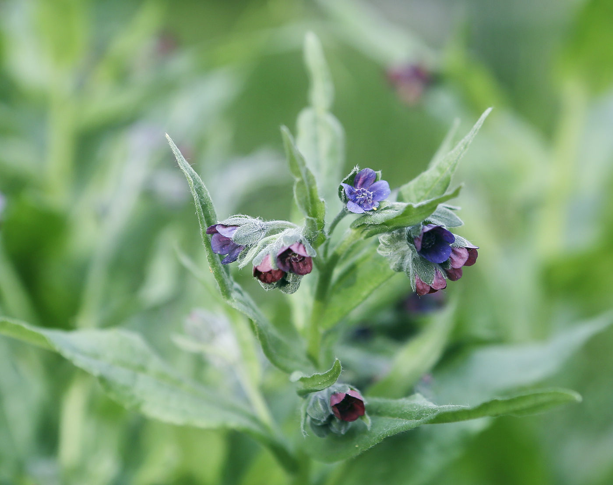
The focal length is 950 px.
Camera distance of the lance-shaped leaf near 424,415, in inches?
Answer: approximately 7.3 inches
depth from camera for the blue-purple flower near 366,191
I need it in inches.
Answer: approximately 7.3 inches
